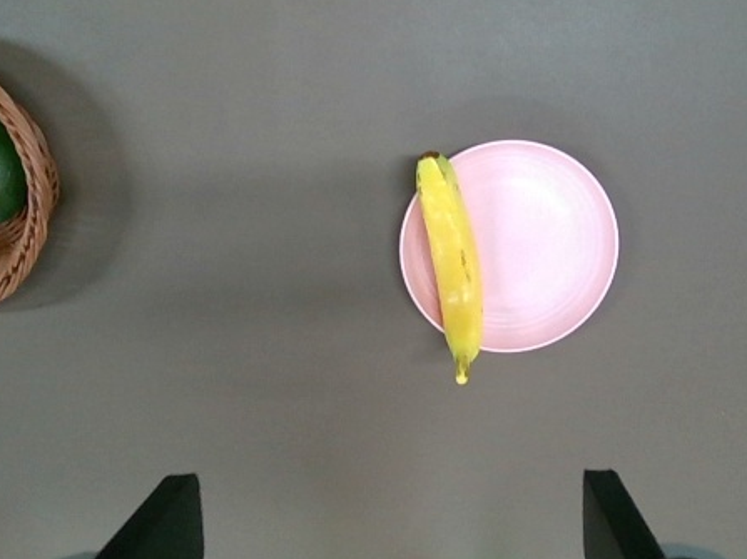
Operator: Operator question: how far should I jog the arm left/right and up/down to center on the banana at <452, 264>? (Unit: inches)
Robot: right by 1.1; up by 0.0
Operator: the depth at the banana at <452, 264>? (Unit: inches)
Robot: 21.6
